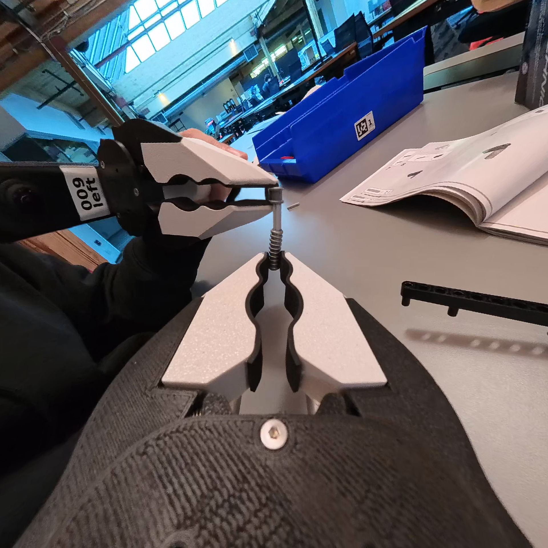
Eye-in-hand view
1. checking depth order, the black beam at column 474, row 302 or the open manual at column 462, row 184 nearer the camera?
black beam
2. Along the viewing direction, how far away is the point at column 328, row 65? Report lengths in centimeters. Leave out the unit.
265.0
3. Give an estimate of the distance between the point at column 167, row 165 and the black beam at column 474, row 302. Report lengths in centimeters. Leave out the unit.
19.9
4. Who is nearer to the camera, the point at column 167, row 165 or the blue bin at column 340, row 130?
point at column 167, row 165
5. What's the camera's distance to the point at column 505, row 404? Report lengths in centimeters. Leave out the unit.
11.1
6. Find the real distance, not the image one, between the point at column 497, row 274 and the shock absorber at column 275, row 228. Report lengths in centimeters. Leave out the unit.
15.1
